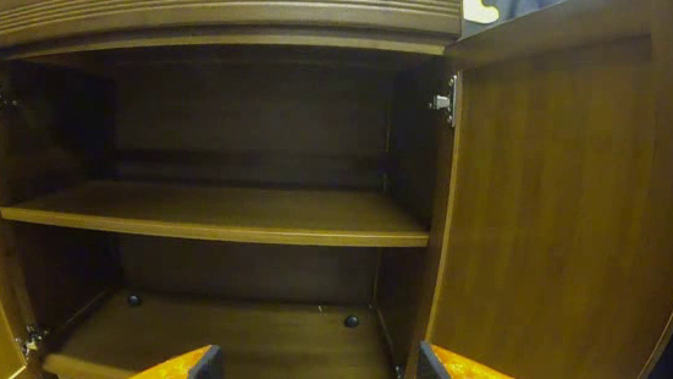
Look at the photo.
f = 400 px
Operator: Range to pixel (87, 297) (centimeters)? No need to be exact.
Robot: 62 cm
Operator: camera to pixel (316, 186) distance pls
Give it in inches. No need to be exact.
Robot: 30 in
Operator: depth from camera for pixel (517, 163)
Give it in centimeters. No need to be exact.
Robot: 25 cm
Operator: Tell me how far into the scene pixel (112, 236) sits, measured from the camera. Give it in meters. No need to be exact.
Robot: 0.74 m
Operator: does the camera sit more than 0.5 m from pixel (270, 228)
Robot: Nope
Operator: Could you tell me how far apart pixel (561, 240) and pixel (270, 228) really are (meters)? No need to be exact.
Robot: 0.30 m
